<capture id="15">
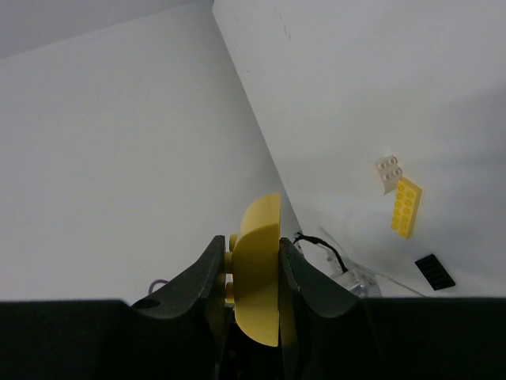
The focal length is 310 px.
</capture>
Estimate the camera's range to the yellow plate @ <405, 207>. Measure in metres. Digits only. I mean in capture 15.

0.422

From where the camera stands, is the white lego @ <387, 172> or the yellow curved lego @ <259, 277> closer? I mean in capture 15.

yellow curved lego

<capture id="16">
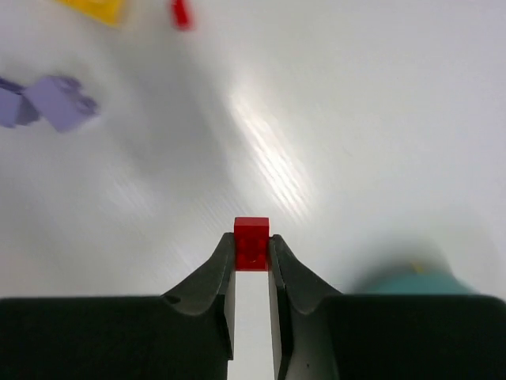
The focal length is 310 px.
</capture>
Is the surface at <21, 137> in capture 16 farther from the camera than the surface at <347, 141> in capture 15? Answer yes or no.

No.

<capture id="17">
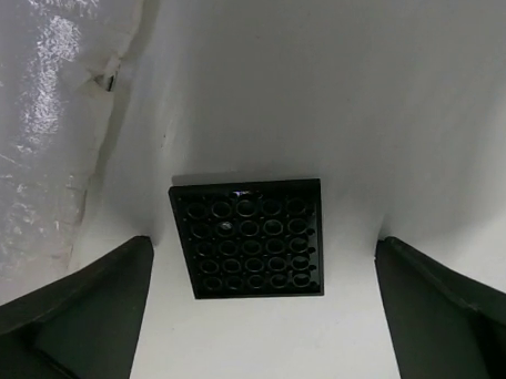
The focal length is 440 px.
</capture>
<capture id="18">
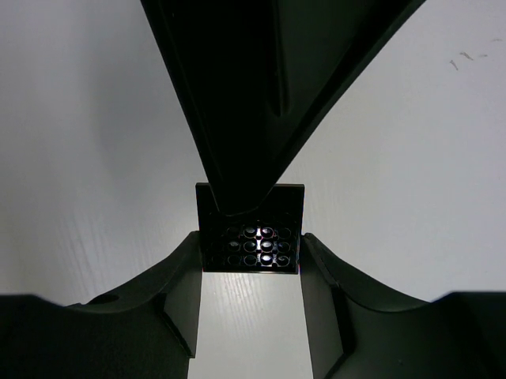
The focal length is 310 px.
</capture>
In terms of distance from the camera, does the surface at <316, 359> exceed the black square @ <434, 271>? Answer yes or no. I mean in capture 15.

No.

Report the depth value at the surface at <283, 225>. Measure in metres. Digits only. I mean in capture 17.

0.141

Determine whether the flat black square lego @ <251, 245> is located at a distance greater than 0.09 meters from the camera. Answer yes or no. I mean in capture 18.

Yes.

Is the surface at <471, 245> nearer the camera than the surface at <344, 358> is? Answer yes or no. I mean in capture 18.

No.

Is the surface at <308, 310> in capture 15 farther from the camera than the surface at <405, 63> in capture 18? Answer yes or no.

No.

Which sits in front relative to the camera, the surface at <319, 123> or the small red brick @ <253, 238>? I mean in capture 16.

small red brick @ <253, 238>

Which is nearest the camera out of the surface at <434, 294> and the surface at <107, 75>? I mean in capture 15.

surface at <434, 294>

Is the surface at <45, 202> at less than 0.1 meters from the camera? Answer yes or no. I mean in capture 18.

No.

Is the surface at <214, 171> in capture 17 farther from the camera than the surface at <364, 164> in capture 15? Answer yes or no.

No.

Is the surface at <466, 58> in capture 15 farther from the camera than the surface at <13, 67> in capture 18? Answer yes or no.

Yes.

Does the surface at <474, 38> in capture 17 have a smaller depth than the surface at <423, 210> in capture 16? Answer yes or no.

Yes.

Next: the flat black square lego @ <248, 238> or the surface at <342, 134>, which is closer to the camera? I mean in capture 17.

surface at <342, 134>

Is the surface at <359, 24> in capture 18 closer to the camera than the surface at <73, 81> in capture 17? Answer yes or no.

Yes.

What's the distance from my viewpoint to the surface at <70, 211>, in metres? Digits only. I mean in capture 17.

0.143

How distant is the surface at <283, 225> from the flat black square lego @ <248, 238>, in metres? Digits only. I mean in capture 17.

0.013

